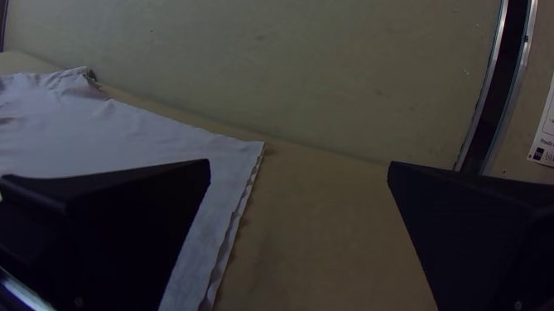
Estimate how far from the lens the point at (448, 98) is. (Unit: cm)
That's 51.0 cm.
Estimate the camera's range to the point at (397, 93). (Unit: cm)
Close to 52.2 cm.
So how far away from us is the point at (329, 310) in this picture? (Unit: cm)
I'd say 22.1 cm.
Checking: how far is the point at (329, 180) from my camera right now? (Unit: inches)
Looks like 17.7 in.
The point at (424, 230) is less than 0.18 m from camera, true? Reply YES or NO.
YES
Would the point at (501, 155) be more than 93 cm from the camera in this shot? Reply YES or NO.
NO
